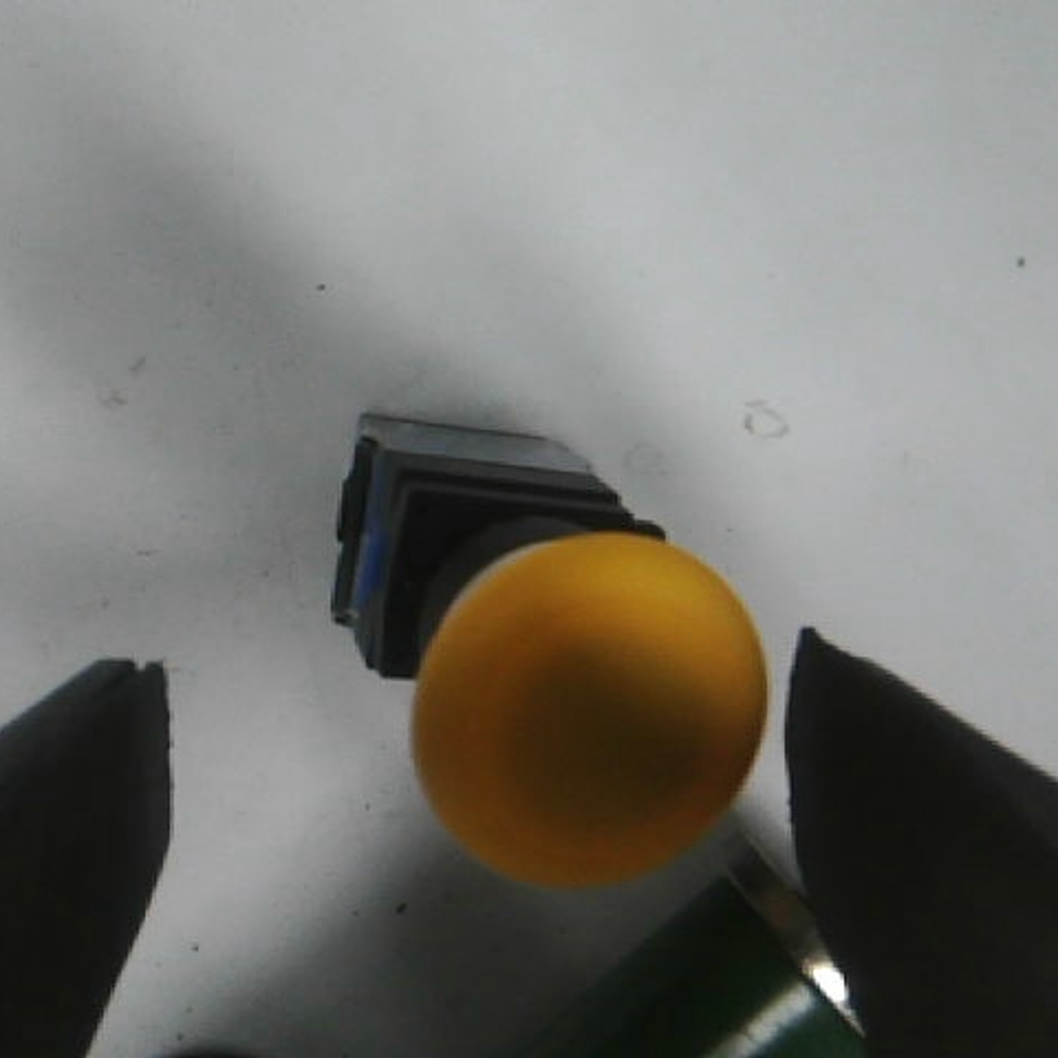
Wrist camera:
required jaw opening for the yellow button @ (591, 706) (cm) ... 3.7
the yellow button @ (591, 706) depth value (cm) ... 10.8
